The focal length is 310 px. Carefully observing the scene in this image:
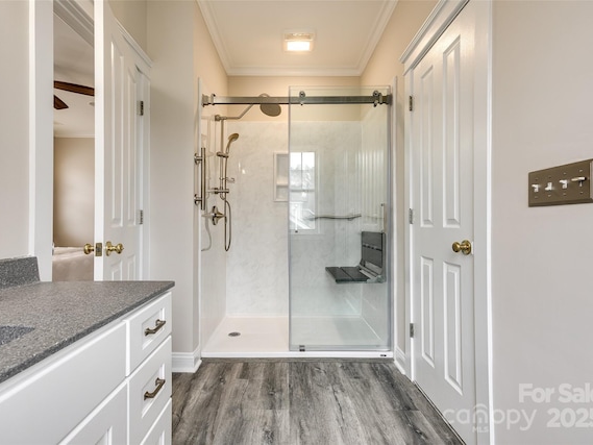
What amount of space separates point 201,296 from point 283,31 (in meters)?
2.46

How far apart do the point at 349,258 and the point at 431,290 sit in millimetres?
1114

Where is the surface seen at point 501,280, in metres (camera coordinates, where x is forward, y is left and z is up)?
(1.21, -0.79, -0.23)

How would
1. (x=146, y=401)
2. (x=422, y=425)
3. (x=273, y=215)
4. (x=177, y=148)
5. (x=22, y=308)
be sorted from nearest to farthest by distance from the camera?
(x=22, y=308)
(x=146, y=401)
(x=422, y=425)
(x=177, y=148)
(x=273, y=215)

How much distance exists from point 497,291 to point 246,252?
108 inches

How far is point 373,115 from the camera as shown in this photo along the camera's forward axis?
107 inches

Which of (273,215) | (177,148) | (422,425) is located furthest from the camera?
(273,215)

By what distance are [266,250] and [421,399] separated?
2181mm

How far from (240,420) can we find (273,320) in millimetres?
1747

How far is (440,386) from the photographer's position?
1.75m

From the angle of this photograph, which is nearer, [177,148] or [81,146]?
[177,148]

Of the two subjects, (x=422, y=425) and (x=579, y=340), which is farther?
(x=422, y=425)

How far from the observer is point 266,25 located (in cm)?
275

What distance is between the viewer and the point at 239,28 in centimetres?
279

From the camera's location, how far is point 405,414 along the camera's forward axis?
69.6 inches

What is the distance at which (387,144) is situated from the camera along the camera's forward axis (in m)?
2.61

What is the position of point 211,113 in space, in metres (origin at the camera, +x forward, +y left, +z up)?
(2.89, 0.80, 1.02)

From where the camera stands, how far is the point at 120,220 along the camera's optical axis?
167cm

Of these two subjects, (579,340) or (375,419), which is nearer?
(579,340)

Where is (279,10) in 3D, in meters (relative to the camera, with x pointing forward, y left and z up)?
(2.56, 0.14, 1.74)

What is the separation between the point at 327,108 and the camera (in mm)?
2801

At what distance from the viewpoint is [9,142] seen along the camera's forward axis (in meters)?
1.13

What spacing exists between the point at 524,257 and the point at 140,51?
2452mm
